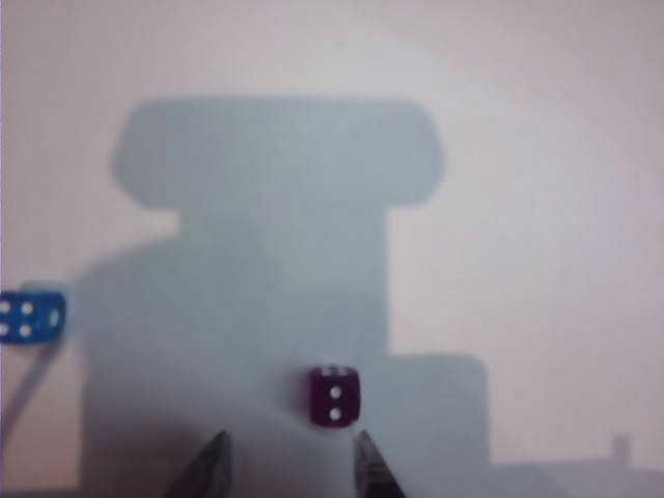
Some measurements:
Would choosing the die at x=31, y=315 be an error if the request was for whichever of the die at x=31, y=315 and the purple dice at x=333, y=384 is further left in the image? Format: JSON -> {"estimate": "no"}
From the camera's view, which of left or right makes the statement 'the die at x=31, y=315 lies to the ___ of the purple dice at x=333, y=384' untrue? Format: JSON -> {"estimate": "right"}
